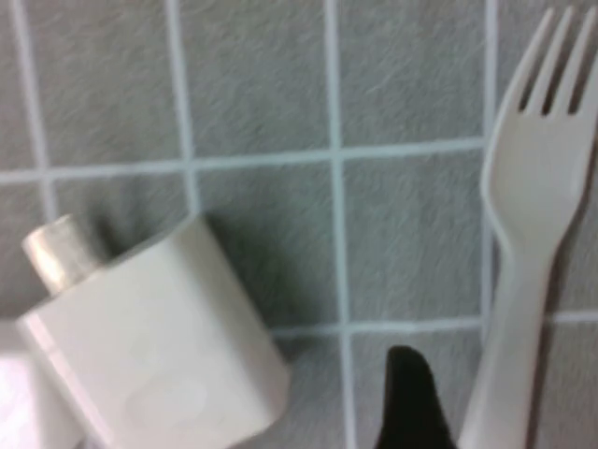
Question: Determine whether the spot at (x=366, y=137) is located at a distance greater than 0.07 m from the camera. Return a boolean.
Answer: true

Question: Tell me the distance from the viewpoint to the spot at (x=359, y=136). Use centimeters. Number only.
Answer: 16.2

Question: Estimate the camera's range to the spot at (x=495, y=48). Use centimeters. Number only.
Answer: 15.6

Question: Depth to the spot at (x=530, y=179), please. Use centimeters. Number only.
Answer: 16.2

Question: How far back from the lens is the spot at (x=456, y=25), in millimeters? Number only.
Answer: 155

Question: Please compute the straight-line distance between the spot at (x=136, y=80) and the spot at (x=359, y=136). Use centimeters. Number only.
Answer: 6.5

